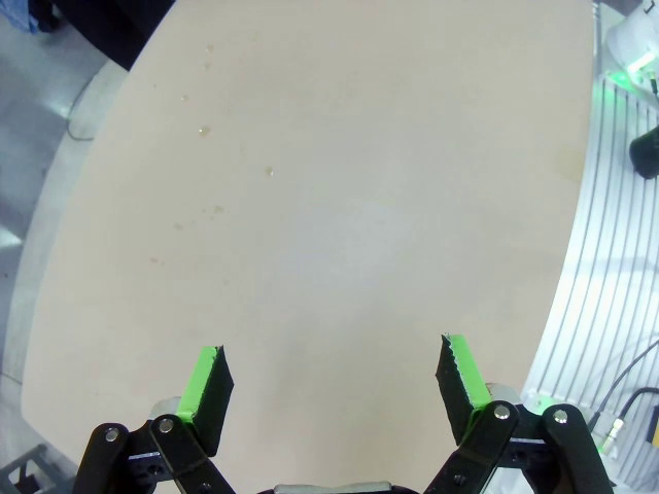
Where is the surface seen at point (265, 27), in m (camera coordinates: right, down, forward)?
(-0.084, -0.294, 0.421)

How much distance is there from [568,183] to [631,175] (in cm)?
32.1

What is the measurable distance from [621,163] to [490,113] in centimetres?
37.7

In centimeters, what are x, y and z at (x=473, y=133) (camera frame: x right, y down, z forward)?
(16.4, -13.6, 38.9)

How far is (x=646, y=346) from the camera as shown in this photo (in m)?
0.475

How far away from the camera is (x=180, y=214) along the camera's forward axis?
40.3cm

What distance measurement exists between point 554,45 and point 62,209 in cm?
179.5

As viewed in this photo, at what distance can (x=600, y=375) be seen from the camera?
48.0 cm

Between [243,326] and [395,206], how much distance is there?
0.206 meters

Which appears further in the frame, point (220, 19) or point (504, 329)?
point (220, 19)

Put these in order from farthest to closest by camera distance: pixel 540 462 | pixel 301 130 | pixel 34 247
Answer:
pixel 34 247, pixel 301 130, pixel 540 462

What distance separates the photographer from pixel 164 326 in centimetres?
39.1

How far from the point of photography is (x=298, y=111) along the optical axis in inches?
15.95

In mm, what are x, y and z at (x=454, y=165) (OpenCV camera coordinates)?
(138, -96, 387)

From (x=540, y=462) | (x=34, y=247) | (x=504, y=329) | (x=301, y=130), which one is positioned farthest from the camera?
(x=34, y=247)

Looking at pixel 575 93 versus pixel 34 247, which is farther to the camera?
pixel 34 247

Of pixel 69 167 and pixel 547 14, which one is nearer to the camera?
pixel 547 14

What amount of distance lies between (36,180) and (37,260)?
1.327 feet

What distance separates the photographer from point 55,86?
146.4cm

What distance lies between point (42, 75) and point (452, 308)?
2.336 m

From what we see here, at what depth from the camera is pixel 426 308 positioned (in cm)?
37.5

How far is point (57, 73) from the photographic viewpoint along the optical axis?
1476 millimetres

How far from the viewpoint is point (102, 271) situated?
40.3 cm
